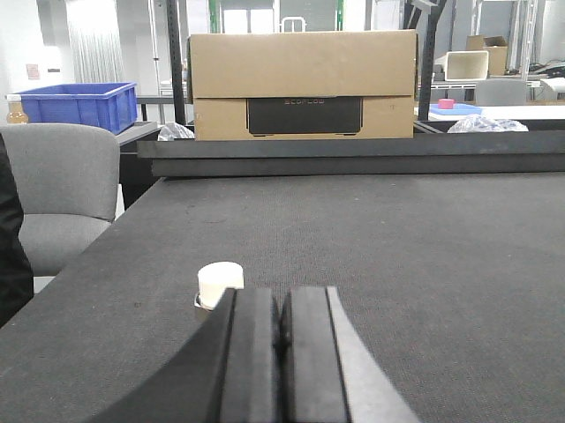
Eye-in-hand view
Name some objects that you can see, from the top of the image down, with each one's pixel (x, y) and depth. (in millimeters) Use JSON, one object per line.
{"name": "large cardboard box", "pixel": [318, 85], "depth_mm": 897}
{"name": "blue plastic crate", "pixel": [111, 107], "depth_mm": 1573}
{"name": "clear plastic bag", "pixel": [471, 123], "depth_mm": 1708}
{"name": "clear plastic bag", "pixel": [170, 131], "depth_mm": 1498}
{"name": "gray chair", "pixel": [65, 175], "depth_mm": 1159}

